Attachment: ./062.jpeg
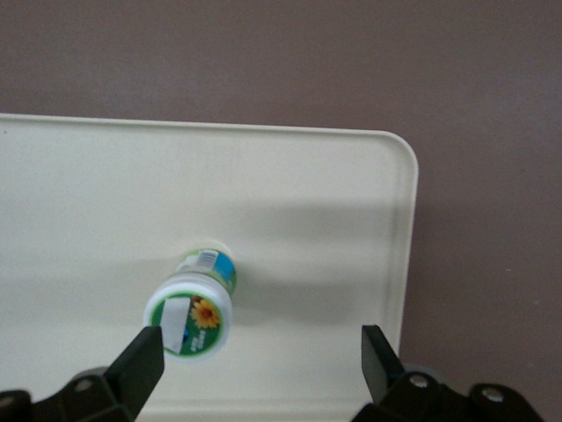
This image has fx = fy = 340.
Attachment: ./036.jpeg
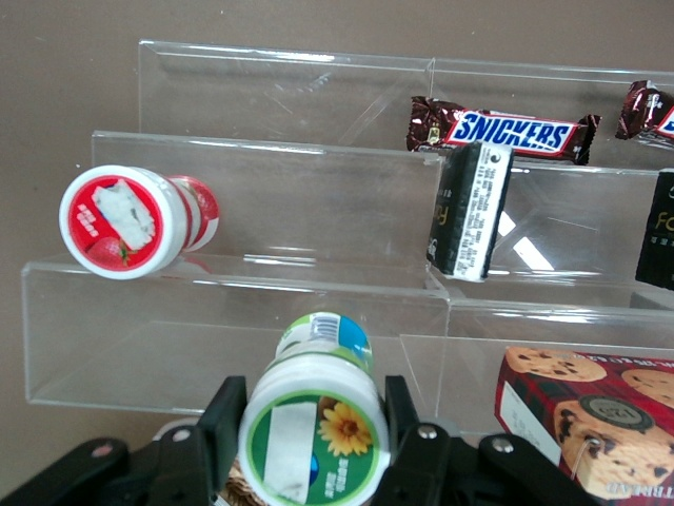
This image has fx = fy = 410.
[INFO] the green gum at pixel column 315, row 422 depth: 0.138 m.
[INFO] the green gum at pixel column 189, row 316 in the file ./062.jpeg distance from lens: 0.211 m.
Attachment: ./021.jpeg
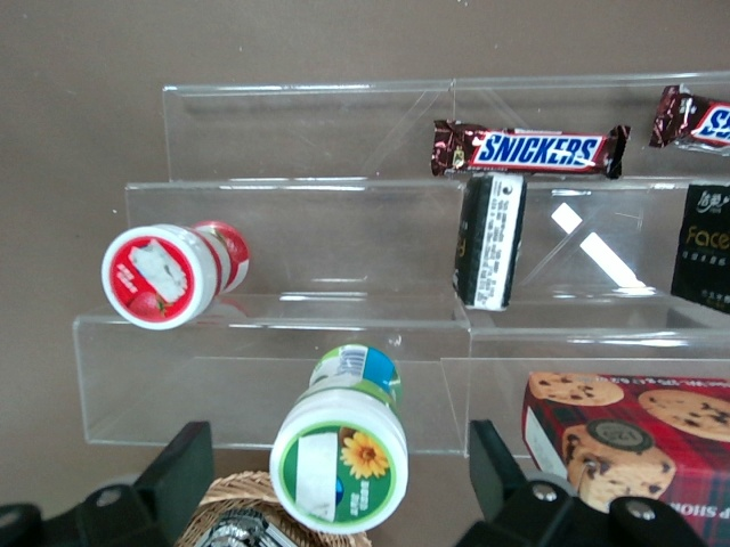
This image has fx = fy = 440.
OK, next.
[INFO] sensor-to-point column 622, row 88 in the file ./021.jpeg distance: 0.358 m.
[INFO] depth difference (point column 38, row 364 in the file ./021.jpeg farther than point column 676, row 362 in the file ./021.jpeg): 0.184 m.
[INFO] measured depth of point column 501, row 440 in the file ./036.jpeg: 0.101 m.
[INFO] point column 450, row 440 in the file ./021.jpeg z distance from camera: 0.258 m.
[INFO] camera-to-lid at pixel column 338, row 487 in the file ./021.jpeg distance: 0.170 m.
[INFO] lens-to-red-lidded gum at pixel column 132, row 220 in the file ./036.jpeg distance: 0.190 m.
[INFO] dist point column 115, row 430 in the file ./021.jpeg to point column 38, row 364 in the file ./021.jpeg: 0.231 m.
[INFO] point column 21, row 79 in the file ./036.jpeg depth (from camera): 0.345 m.
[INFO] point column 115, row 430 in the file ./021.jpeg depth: 0.265 m.
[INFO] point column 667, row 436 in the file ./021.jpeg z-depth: 0.181 m.
